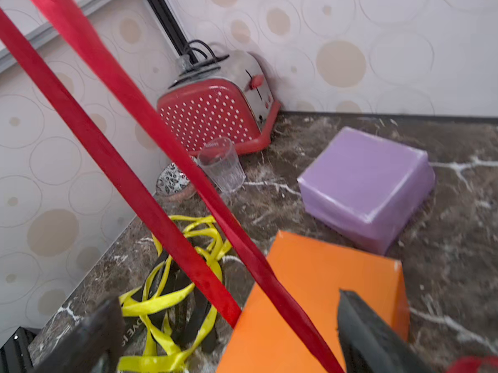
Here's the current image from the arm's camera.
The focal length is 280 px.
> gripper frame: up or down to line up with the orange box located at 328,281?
down
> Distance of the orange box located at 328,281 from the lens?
28.6 centimetres
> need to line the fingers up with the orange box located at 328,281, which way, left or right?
right
